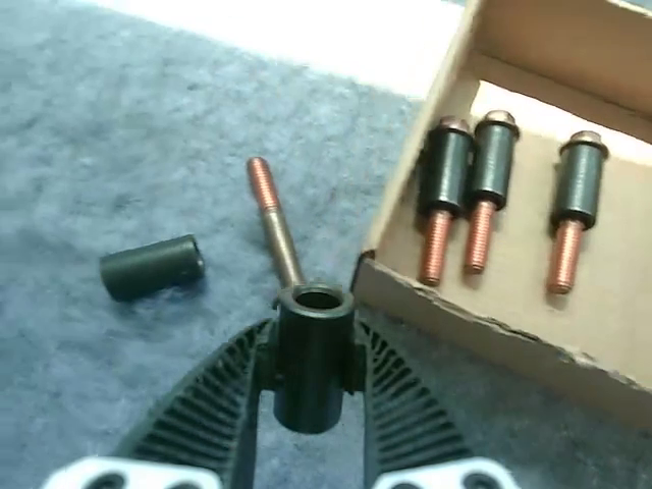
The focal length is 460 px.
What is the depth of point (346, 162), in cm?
21.2
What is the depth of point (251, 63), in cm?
22.8
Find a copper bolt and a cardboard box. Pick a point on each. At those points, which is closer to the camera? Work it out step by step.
Copper bolt: pixel (568, 231), depth ~ 19.4 cm
Cardboard box: pixel (574, 55), depth ~ 22.2 cm
Depths: 19.4 < 22.2
Closer: copper bolt
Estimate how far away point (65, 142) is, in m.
0.203
